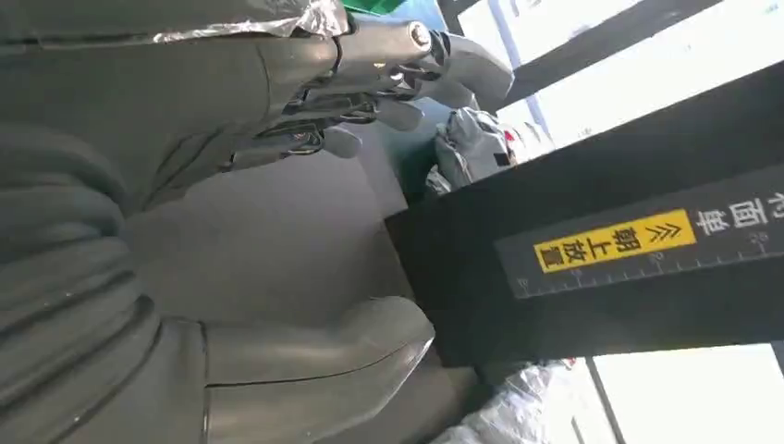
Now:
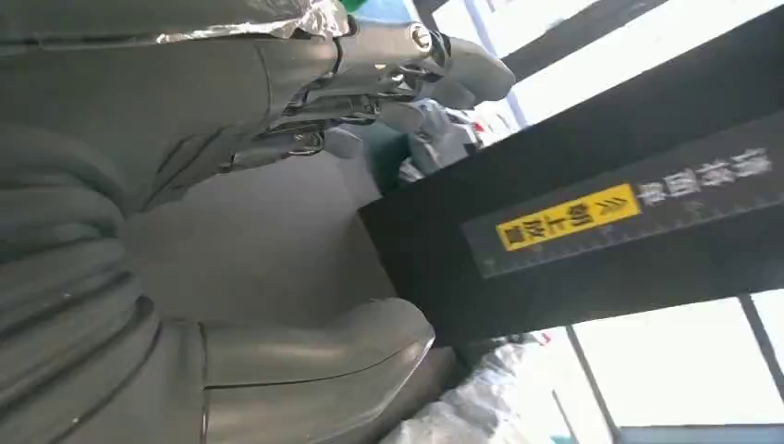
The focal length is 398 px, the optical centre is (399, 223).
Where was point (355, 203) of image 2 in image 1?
[381, 213]
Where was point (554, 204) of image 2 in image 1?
[598, 227]
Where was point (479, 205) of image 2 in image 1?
[515, 223]
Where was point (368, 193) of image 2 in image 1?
[395, 203]
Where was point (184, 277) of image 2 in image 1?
[206, 288]
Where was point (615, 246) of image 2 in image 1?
[665, 275]
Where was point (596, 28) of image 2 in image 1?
[625, 36]
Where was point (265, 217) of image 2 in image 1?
[291, 226]
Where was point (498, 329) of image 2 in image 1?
[529, 353]
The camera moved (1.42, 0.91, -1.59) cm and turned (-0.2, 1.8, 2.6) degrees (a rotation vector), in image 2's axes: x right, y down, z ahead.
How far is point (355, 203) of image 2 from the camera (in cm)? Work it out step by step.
Same point in image 1: (381, 213)
Lens distortion: small
With the camera's turn undone = (381, 213) rotated by (0.2, -1.8, -2.6) degrees = (368, 213)
Parallax in x = 368 - 355 = 13 px
Pixels from centre = 368 - 399 = -31 px
Depth = (focal length * move right - pixels from centre * move ahead) / parallax = (398 * 1.42 - (-31) * (-1.59)) / 13 = (565.16 - 49.29) / 13 = 515.87 / 13 = 39.7 cm
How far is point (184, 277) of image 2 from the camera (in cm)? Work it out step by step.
Same point in image 1: (206, 288)
Lens distortion: small
With the camera's turn undone = (206, 288) rotated by (0.2, -1.8, -2.6) degrees = (194, 297)
Parallax in y = 297 - 277 = 20 px
Pixels from centre = 297 - 223 = 74 px
Depth = (focal length * move down - pixels from centre * move ahead) / parallax = (398 * 0.91 - 74 * (-1.59)) / 20 = (362.18 - (-117.66)) / 20 = 479.84 / 20 = 24.0 cm
